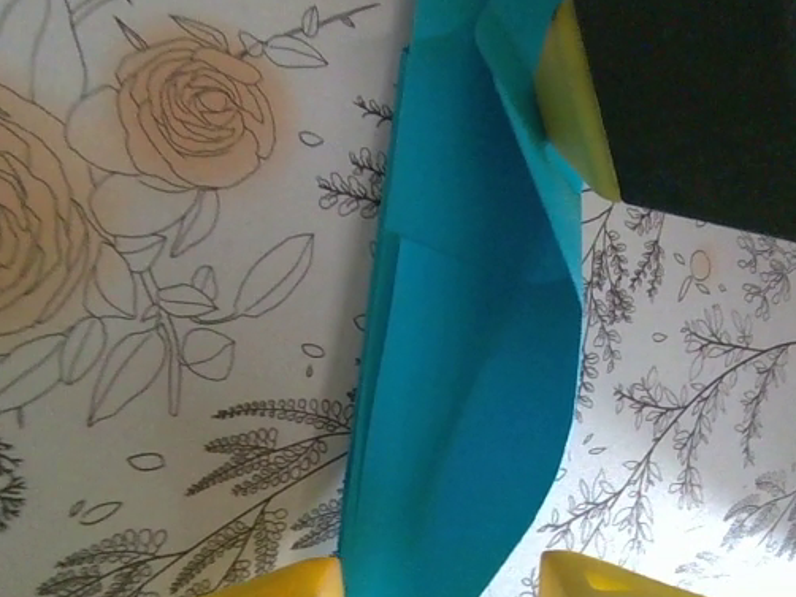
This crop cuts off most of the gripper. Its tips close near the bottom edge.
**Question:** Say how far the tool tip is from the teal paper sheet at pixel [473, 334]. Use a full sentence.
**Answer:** The teal paper sheet at pixel [473, 334] is located 58 mm from the end effector's fingertips.

